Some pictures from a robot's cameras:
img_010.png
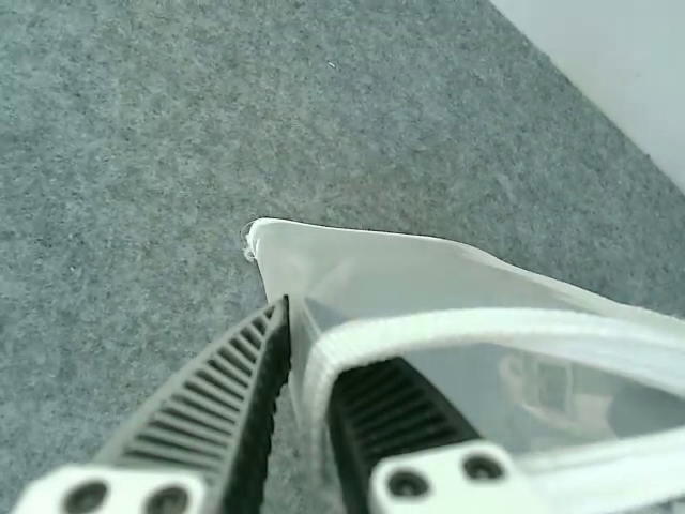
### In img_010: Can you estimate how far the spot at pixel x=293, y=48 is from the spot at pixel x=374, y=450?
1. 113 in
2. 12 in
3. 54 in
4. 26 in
2. 12 in

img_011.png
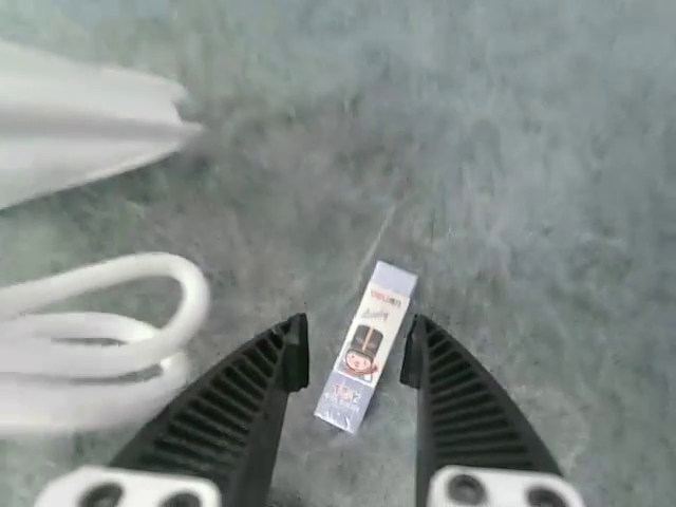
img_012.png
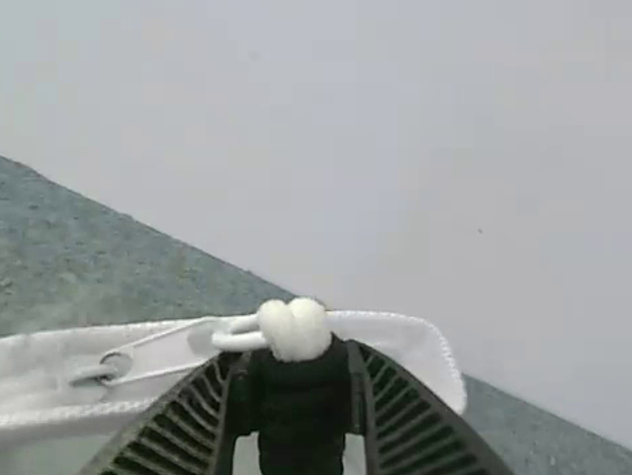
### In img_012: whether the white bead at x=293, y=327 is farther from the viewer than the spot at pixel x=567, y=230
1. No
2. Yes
1. No

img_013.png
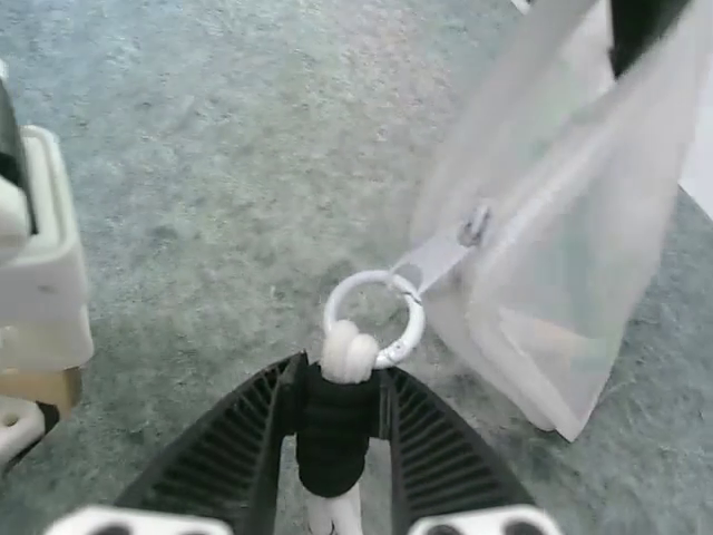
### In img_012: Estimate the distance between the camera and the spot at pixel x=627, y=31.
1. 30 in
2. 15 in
2. 15 in

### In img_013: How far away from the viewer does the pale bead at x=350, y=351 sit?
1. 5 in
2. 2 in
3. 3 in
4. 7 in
1. 5 in

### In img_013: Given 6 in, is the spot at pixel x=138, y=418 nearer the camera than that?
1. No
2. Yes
1. No

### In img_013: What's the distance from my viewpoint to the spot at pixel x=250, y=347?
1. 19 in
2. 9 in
2. 9 in

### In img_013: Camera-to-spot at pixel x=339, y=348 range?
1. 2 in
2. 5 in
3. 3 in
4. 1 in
2. 5 in

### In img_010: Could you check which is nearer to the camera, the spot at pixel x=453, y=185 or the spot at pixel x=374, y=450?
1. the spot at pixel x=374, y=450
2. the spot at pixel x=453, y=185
1. the spot at pixel x=374, y=450

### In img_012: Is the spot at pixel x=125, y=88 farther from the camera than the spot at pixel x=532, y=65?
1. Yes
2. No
1. Yes

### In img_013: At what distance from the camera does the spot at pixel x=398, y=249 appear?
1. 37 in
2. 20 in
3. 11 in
3. 11 in

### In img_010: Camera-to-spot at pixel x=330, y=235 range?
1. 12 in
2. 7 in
1. 12 in

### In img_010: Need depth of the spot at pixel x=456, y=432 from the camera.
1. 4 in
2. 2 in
1. 4 in

